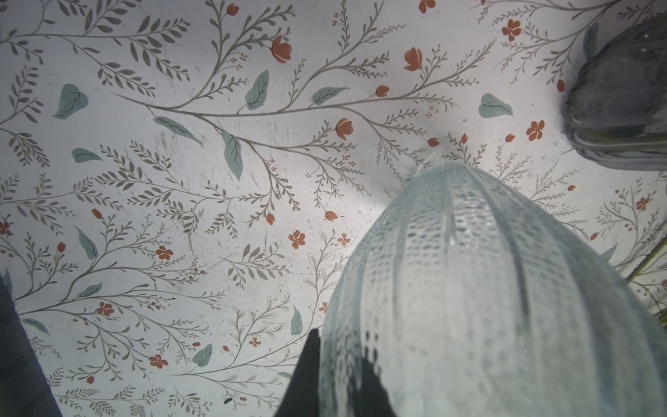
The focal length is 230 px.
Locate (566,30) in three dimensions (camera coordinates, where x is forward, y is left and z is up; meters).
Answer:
(0.189, -0.188, 0.135)

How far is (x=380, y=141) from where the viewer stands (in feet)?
0.676

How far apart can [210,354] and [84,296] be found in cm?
13.5

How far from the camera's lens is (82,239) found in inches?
8.58

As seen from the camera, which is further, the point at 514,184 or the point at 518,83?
the point at 514,184

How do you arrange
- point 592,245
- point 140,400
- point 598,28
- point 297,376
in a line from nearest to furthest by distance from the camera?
point 297,376 < point 598,28 < point 592,245 < point 140,400

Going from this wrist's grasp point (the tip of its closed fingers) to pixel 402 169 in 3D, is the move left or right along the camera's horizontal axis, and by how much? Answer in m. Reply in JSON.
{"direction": "right", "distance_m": 0.063}

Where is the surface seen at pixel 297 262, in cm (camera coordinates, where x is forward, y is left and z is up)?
(23.4, 3.7, -5.0)

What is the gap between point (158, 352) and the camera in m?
0.256

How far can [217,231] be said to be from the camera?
0.222 m

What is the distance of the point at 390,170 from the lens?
0.213 meters

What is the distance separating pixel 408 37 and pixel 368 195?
12.3 cm

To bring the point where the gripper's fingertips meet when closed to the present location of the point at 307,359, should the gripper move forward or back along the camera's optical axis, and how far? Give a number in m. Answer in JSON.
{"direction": "back", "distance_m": 0.018}

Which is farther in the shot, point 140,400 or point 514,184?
point 140,400

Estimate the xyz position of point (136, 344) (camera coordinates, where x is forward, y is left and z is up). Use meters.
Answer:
(0.252, 0.213, -0.137)

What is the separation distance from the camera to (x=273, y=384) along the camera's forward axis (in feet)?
0.902

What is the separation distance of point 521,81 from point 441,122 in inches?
2.82

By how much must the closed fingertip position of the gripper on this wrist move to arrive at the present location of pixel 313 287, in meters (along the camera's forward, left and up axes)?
(0.148, 0.021, -0.026)

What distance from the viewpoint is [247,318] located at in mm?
249

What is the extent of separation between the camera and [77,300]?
9.22 inches

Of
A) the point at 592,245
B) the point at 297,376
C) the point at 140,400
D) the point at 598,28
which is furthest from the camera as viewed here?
the point at 140,400

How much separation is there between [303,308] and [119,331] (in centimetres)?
19.6

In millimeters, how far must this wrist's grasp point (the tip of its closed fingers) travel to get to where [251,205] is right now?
153

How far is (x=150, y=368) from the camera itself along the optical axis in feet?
0.857

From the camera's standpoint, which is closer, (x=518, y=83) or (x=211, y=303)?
(x=518, y=83)

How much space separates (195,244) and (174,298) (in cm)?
6.4

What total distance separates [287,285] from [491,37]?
0.892 ft
